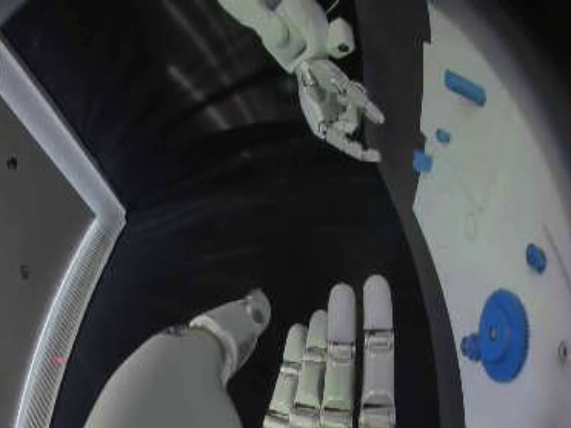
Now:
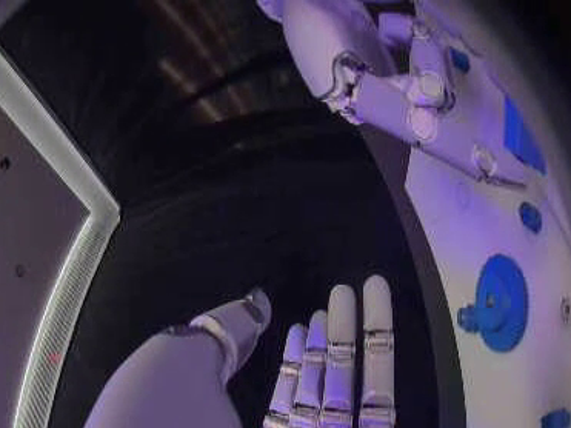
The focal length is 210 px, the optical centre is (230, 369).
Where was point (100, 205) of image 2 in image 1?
[106, 208]
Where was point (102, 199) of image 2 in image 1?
[108, 202]
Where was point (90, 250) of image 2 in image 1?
[95, 253]
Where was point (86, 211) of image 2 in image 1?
[92, 214]
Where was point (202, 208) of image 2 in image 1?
[208, 216]
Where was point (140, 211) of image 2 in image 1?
[146, 216]
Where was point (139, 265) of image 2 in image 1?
[144, 271]
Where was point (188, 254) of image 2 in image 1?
[194, 262]
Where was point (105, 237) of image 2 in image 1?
[111, 241]
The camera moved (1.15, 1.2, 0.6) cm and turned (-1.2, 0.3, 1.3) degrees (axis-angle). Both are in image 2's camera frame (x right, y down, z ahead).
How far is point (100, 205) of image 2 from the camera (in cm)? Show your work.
Same point in image 1: (106, 208)
Lens distortion: too large to triangulate
Depth ≈ 124.3 cm
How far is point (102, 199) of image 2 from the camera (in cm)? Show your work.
Same point in image 1: (108, 202)
Lens distortion: too large to triangulate
Depth ≈ 125.0 cm
